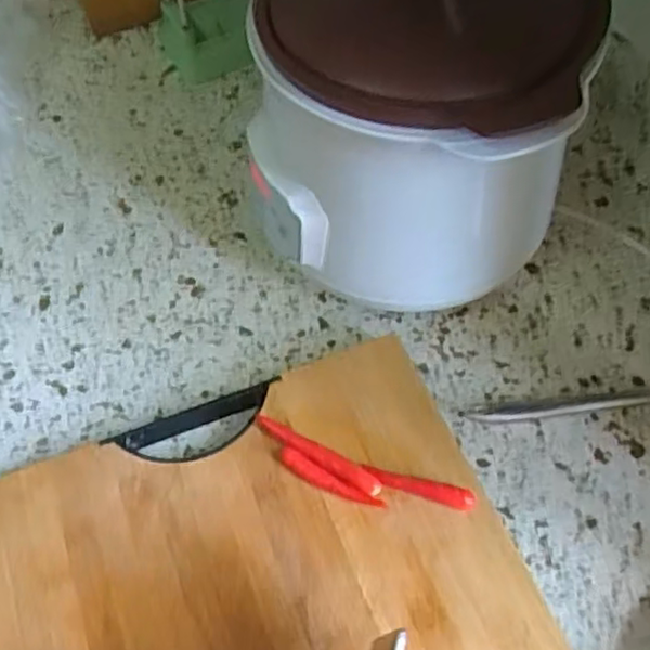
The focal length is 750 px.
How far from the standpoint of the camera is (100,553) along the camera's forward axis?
0.440 meters

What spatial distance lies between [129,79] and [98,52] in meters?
0.056

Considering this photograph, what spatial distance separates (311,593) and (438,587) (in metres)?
0.070

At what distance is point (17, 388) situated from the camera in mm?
523

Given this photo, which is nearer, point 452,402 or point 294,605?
point 294,605

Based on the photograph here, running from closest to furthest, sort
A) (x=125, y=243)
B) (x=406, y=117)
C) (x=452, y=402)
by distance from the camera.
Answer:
(x=406, y=117) < (x=452, y=402) < (x=125, y=243)

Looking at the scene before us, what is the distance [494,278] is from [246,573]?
252mm

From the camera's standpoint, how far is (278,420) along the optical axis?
1.579 ft

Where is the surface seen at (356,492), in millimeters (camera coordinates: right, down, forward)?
(19, 99, 453)

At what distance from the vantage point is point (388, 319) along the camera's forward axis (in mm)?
549

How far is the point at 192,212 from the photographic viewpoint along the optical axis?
60.7 centimetres

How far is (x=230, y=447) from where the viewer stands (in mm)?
471

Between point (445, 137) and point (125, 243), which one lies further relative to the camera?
point (125, 243)

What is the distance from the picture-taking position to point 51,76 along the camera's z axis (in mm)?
696

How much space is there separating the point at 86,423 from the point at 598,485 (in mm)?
336

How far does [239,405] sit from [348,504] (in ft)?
0.333

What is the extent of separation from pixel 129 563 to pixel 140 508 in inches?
1.27

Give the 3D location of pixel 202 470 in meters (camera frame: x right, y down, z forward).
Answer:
(-0.076, 0.090, 0.464)

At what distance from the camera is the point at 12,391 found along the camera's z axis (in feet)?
1.710

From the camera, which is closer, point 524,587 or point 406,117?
point 406,117

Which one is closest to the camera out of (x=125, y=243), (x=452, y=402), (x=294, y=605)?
(x=294, y=605)

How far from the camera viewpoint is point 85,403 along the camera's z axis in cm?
51.8

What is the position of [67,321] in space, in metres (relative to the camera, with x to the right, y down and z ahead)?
(-0.192, -0.003, 0.552)
